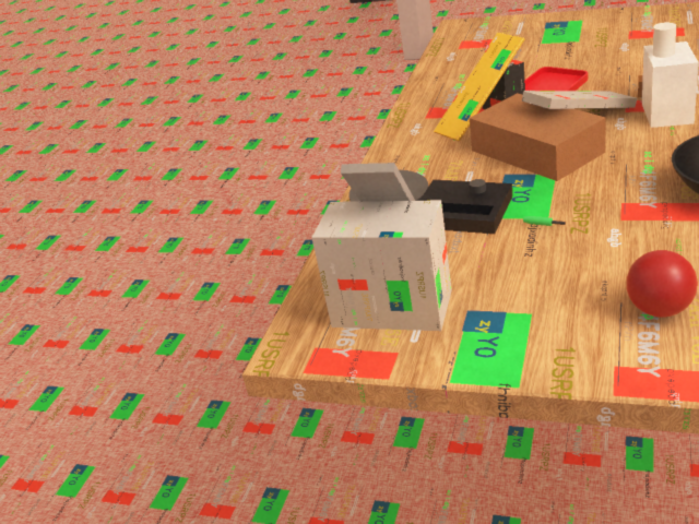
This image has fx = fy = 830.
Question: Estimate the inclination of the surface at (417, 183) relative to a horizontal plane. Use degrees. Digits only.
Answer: 0

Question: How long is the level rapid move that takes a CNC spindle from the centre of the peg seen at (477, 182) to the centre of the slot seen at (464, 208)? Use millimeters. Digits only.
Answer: 41

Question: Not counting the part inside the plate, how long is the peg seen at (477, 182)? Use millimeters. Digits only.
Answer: 9

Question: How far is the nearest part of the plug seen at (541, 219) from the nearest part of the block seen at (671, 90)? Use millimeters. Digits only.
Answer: 239

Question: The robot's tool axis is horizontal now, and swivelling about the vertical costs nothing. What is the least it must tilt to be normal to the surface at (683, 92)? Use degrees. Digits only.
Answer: 0

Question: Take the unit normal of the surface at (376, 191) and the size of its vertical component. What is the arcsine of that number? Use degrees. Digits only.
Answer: 37

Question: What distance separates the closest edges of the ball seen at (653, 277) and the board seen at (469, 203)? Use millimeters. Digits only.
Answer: 169

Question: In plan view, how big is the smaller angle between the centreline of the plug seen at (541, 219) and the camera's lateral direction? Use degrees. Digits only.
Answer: 25

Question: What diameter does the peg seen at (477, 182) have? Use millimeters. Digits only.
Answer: 18

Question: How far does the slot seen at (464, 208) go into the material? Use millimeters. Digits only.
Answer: 10

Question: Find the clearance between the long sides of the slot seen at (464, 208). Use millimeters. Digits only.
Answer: 19

